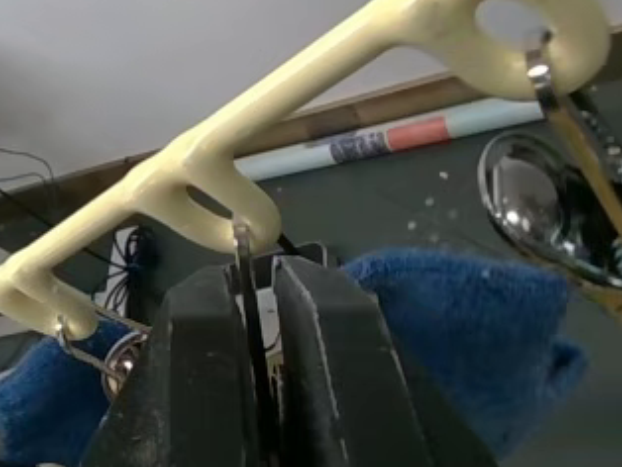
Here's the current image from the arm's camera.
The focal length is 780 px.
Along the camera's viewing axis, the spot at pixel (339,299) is 3.3 inches out.
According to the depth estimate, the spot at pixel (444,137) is 46.0 inches from the camera.
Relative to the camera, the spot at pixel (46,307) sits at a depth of 5.0 inches.
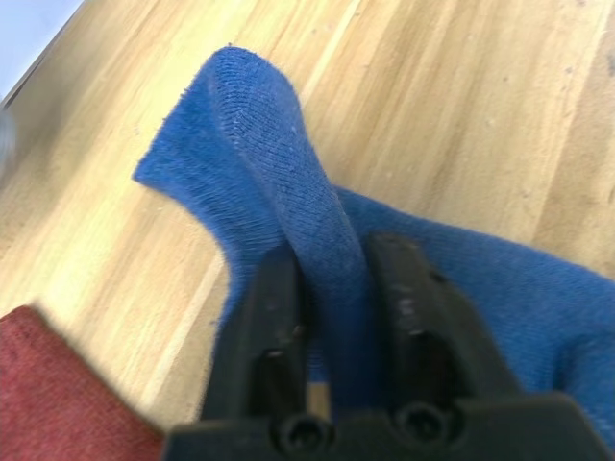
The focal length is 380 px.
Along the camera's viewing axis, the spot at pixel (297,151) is 3.7 inches out.
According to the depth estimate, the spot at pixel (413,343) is 2.5 inches from the camera.
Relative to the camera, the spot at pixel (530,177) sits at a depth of 4.7 inches.
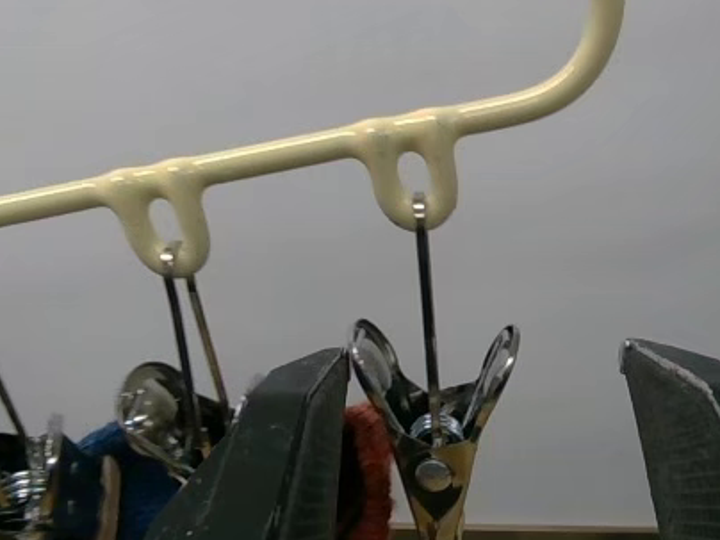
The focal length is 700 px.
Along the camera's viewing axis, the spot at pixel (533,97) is 6.6 inches out.
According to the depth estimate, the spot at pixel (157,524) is 2.8 inches from the camera.
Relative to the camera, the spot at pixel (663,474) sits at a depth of 3.5 inches.
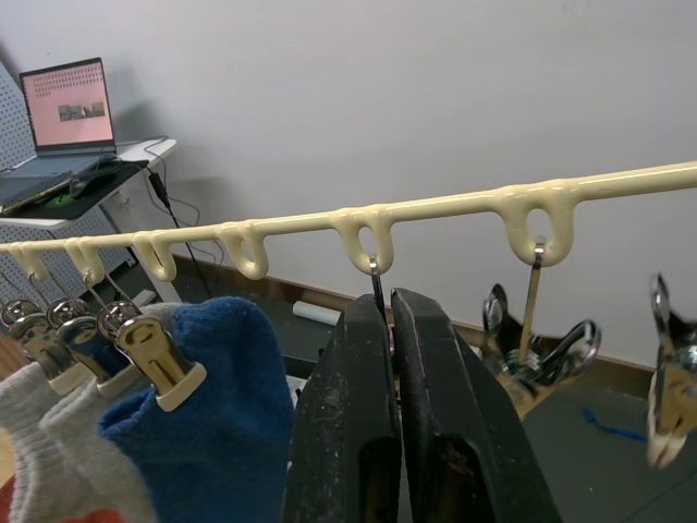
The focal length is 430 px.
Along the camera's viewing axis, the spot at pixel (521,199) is 3.8 inches out.
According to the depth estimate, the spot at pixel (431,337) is 3.0 inches from the camera.
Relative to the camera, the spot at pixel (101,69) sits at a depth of 39.6 inches.
